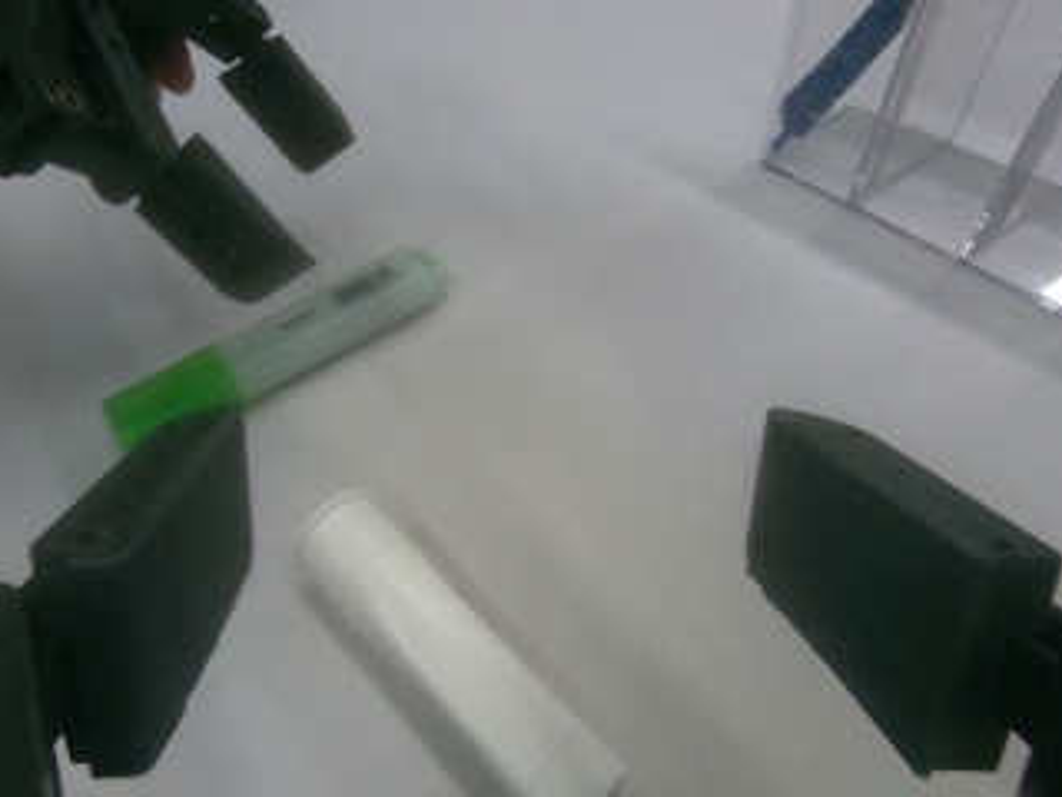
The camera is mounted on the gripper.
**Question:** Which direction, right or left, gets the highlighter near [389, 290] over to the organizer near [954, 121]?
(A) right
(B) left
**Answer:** (A) right

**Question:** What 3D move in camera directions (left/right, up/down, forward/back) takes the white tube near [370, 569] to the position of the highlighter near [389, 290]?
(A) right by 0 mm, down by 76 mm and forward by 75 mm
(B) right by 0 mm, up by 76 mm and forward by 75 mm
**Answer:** (B) right by 0 mm, up by 76 mm and forward by 75 mm

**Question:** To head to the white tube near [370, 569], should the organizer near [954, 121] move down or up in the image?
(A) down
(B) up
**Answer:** (A) down

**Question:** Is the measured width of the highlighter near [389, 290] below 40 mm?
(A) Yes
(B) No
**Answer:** (A) Yes

